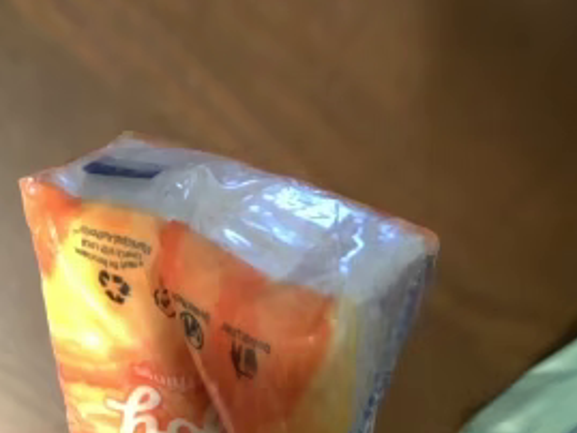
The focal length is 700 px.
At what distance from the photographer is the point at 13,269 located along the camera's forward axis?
36.2 cm

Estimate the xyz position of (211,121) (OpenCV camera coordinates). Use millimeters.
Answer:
(-41, -50, 373)

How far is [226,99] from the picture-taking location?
0.373 m

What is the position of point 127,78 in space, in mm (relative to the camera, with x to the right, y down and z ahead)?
(-83, -71, 362)

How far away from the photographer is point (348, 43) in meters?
0.382

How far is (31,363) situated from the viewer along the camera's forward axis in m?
0.370

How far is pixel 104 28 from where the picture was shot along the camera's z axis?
14.06 inches

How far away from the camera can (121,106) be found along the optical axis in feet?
1.191

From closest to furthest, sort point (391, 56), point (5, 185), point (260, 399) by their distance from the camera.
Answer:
point (260, 399) → point (5, 185) → point (391, 56)

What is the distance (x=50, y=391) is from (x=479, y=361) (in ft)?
0.820

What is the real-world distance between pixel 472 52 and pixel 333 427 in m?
0.351

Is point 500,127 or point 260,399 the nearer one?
point 260,399

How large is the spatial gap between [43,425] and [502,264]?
279mm

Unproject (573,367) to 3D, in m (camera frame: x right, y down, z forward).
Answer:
(0.175, 0.093, 0.423)

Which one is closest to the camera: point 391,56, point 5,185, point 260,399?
point 260,399

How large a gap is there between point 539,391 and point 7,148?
33.4 cm

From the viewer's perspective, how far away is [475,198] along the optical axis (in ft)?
1.330

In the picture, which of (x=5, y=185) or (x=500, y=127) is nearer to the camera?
(x=5, y=185)

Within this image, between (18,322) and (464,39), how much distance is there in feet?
0.945

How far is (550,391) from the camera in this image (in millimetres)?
419

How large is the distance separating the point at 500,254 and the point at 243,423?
0.358m

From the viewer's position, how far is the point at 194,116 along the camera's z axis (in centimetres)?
37.1

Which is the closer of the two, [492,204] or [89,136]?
[89,136]
